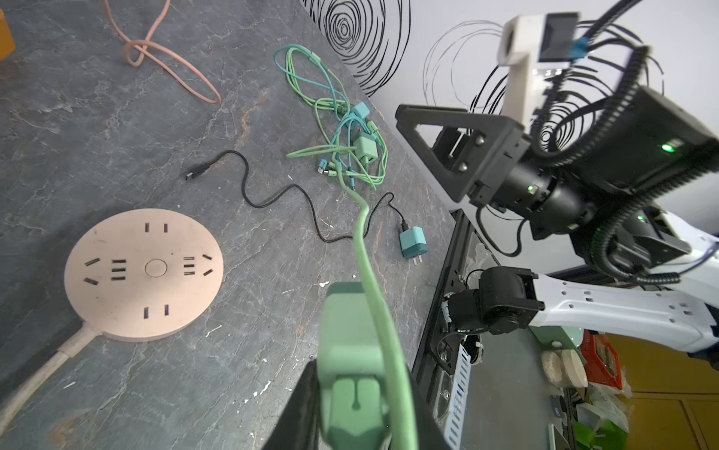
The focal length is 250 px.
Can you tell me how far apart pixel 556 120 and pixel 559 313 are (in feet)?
1.219

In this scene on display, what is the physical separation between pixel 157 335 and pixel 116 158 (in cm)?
16.6

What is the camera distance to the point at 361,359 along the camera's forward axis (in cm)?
7.2

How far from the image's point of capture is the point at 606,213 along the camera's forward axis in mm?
232

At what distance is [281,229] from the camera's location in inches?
12.71

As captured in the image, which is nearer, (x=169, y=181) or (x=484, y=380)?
(x=169, y=181)

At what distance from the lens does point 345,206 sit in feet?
1.359

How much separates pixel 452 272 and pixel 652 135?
1.257 ft

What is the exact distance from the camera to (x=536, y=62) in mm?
199

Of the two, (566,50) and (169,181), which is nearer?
(566,50)

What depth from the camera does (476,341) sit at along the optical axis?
1.674 ft

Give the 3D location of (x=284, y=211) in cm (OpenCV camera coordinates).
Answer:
(-9.7, -2.2, 33.7)

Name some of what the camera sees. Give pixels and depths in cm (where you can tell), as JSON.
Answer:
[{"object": "disc", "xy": [144, 272], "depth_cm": 20.0}, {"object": "black cable", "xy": [307, 197]}, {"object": "plug", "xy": [350, 350], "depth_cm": 7.2}, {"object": "teal charger", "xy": [413, 243], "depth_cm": 44.4}]

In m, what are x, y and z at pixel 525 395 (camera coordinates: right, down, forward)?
(0.379, 0.348, 0.562)

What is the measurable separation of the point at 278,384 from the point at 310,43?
57.1 cm

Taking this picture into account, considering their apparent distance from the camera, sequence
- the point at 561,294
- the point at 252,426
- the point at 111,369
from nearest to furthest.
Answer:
the point at 111,369
the point at 252,426
the point at 561,294

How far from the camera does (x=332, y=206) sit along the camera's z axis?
394 mm

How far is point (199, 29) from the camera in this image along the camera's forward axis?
35.4 cm
